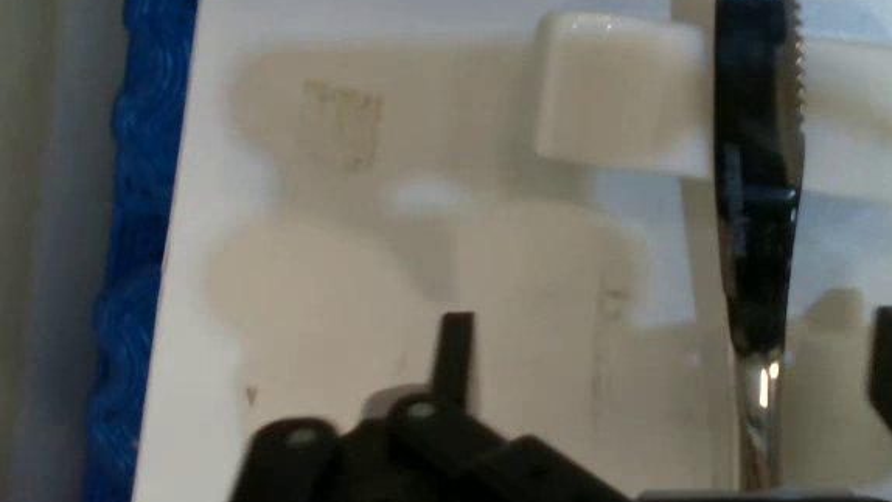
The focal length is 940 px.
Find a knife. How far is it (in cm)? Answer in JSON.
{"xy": [757, 115], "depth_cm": 19.0}
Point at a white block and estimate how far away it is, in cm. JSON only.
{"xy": [614, 90], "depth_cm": 20.3}
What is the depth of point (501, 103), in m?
0.217
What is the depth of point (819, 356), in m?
0.215
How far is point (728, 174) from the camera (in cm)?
19.4
